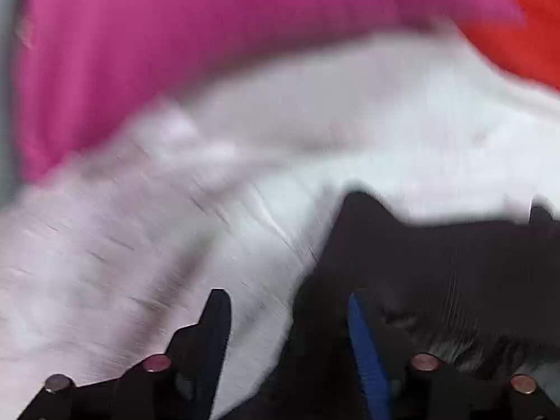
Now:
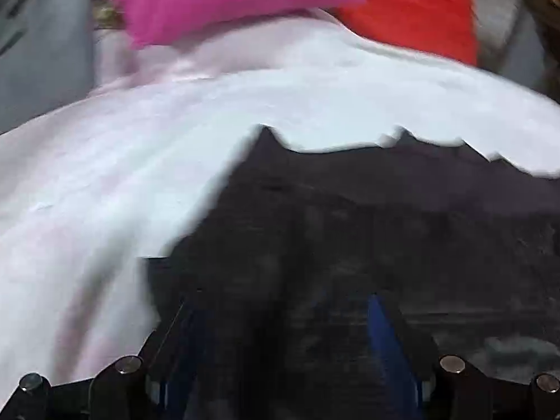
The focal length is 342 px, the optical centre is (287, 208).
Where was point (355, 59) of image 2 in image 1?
[493, 125]
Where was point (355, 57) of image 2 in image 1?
[493, 122]
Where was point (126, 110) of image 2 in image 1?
[72, 269]
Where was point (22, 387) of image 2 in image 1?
on the gripper
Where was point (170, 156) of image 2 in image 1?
out of view
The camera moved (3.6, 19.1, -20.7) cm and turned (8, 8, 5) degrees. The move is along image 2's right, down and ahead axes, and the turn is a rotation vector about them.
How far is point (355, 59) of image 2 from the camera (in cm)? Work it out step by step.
Match in image 1: (493, 125)
Lens distortion: too large to triangulate
Depth ≈ 51.1 cm
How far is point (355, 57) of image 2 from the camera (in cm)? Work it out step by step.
Match in image 1: (493, 122)
Lens distortion: too large to triangulate
Depth ≈ 51.0 cm
